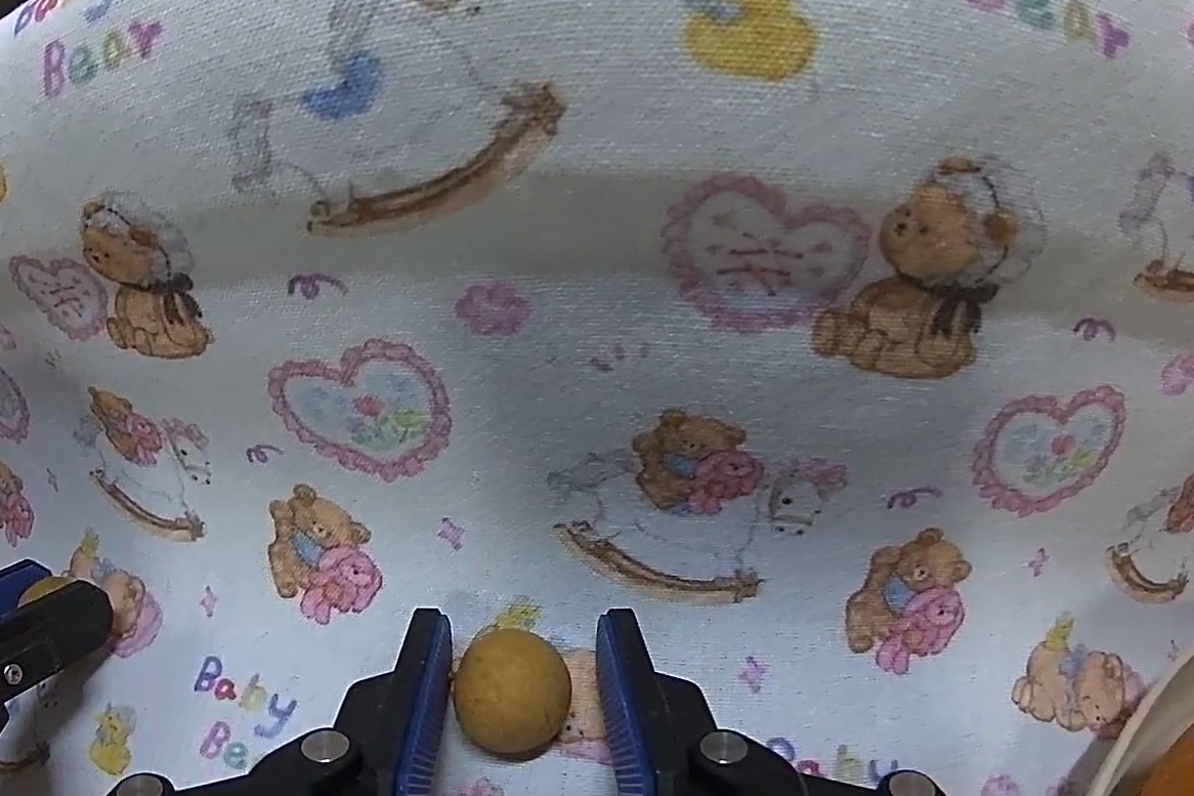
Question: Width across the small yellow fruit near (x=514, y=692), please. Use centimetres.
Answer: 2.2 centimetres

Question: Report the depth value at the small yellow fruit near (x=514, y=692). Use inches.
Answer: 4.2 inches

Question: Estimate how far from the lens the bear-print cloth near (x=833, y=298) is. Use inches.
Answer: 3.2 inches

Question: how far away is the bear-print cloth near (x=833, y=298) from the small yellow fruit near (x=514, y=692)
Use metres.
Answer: 0.084 metres

